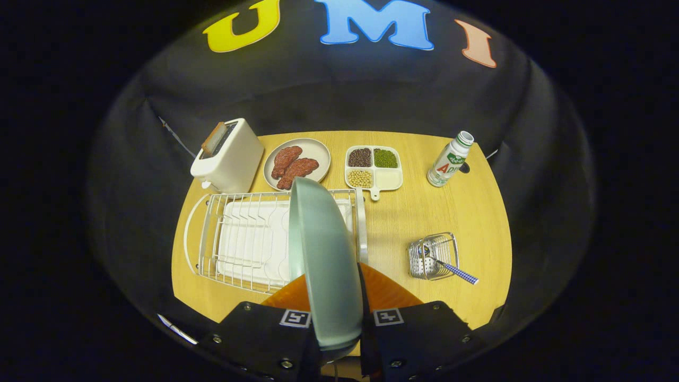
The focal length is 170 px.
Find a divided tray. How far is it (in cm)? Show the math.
Location: (372, 167)
Edges: (344, 173), (402, 173)
Size in the image = 402 - 344 = 58 px
True size ≈ 16.1 cm
Distance = focal length * true size / size in the image = 170 * 16.1 / 58 = 47.2 cm
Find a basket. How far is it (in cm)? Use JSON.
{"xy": [433, 254], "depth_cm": 33.8}
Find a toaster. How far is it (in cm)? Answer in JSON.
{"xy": [229, 155], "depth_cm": 34.4}
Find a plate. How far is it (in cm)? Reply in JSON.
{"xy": [323, 260], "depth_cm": 7.9}
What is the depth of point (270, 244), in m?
0.376
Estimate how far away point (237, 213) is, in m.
0.413
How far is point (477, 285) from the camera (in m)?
0.294
